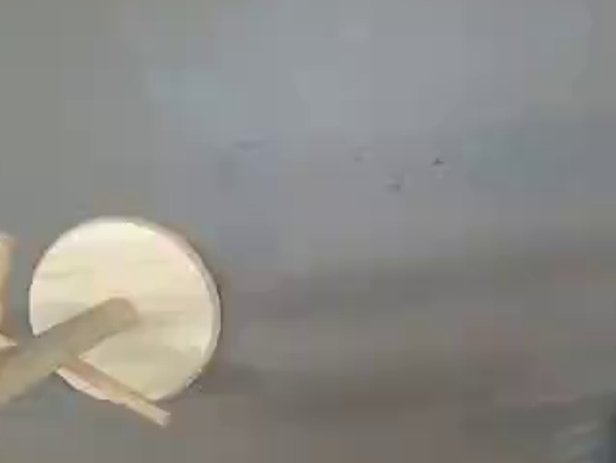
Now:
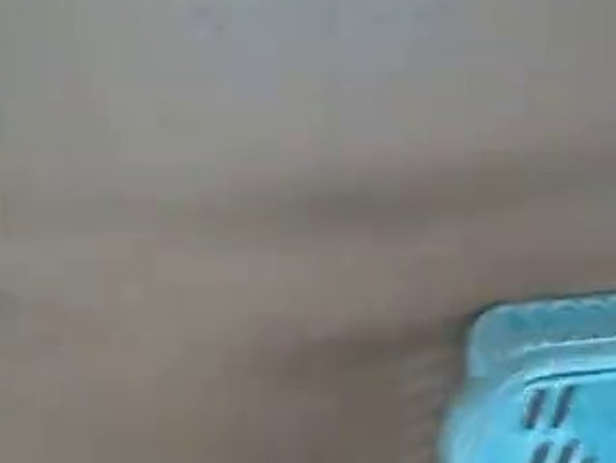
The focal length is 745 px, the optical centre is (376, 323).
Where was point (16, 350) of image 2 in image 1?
[266, 417]
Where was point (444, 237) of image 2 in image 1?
[610, 329]
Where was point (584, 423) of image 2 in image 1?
out of view
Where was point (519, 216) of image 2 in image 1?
out of view
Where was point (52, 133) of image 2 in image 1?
[316, 249]
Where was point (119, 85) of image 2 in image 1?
[371, 215]
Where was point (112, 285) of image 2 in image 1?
[349, 365]
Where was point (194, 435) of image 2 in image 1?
out of view
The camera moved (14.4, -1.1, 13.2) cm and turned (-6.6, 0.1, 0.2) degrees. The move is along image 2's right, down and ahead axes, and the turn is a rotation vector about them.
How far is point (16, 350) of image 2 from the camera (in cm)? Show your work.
Same point in image 1: (266, 417)
Lens distortion: small
With the camera's turn undone = (266, 417) rotated by (6.6, -0.1, -0.2) degrees = (266, 331)
Shift in x = 266 - 16 = 250 px
Pixels from centre = 266 - 376 = -110 px
Depth = (focal length × move right - pixels from centre × move ahead) / shift = (745 × 14.4 - (-110) × 13.2) / 250 = (10728 - (-1452)) / 250 = 12180 / 250 = 48.7 cm
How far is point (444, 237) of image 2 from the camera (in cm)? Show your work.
Same point in image 1: (610, 329)
Lens distortion: small
With the camera's turn undone = (610, 329) rotated by (6.6, -0.1, -0.2) degrees = (610, 242)
Shift in x = 610 - 444 = 166 px
Pixels from centre = 610 - 376 = 234 px
Depth = (focal length × move right - pixels from centre × move ahead) / shift = (745 × 14.4 - 234 × 13.2) / 166 = (10728 - 3088.8) / 166 = 7639.2 / 166 = 46.0 cm
